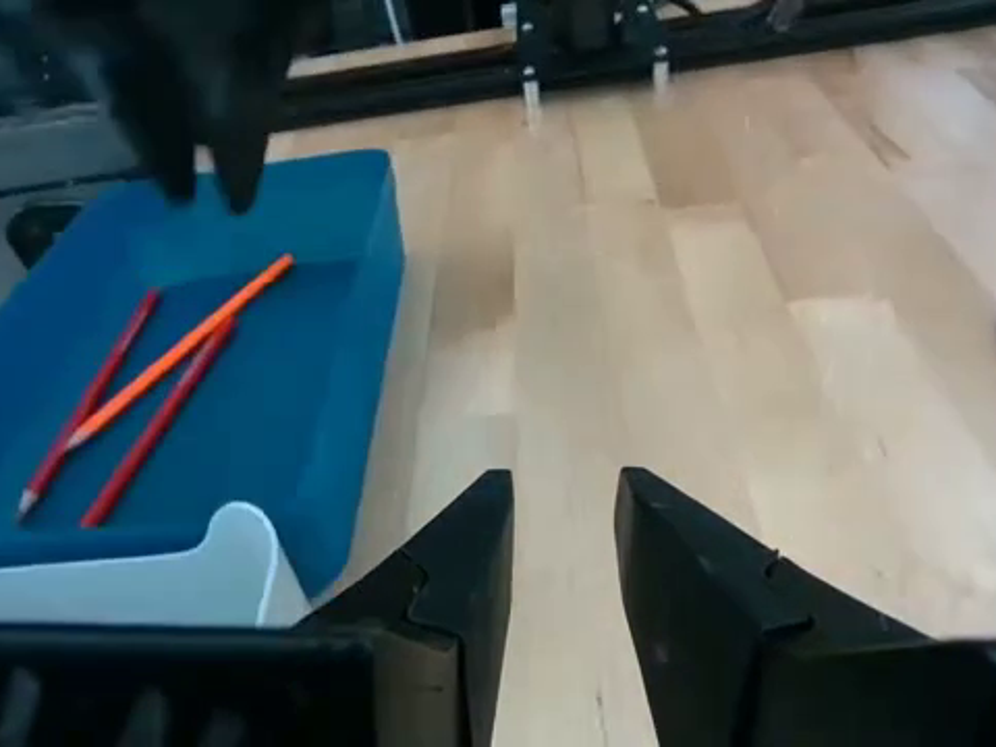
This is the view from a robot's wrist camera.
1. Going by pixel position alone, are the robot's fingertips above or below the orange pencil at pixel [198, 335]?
below
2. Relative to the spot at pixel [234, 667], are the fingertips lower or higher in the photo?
higher
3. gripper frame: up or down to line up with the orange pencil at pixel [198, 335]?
down
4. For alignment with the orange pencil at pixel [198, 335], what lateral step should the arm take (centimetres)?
left: 18
